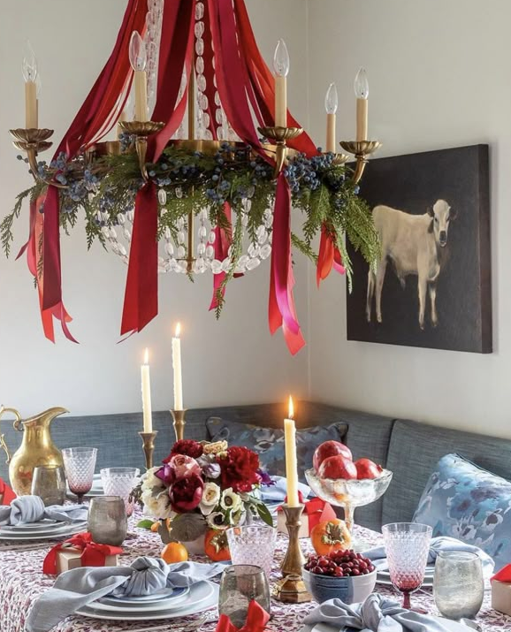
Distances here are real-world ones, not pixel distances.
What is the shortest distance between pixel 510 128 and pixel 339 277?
3.71 feet

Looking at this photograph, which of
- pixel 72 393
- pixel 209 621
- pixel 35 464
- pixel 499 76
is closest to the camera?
pixel 209 621

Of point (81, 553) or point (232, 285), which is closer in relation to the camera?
point (81, 553)

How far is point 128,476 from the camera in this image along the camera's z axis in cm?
257

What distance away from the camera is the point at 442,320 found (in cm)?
366

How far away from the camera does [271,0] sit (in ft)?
14.5

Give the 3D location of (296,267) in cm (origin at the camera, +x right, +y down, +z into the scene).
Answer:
(18, -21, 455)

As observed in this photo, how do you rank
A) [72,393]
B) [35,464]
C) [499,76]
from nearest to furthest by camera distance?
[35,464], [499,76], [72,393]

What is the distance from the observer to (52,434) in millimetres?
3895

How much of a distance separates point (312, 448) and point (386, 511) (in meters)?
0.40

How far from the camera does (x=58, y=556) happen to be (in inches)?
86.7

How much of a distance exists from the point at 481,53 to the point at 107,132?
171cm

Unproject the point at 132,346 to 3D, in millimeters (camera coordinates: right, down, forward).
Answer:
(-498, 125, 4224)

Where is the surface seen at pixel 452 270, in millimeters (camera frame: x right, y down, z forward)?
(681, -159, 3609)

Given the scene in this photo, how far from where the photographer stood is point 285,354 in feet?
15.0

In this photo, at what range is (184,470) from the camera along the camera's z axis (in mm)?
2215

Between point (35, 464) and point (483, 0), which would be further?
point (483, 0)

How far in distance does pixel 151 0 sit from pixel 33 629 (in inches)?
52.1

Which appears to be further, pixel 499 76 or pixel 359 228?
pixel 499 76

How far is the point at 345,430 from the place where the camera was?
4005 mm

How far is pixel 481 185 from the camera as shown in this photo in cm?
348

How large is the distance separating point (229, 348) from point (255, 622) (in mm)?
2829

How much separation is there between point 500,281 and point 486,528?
94cm
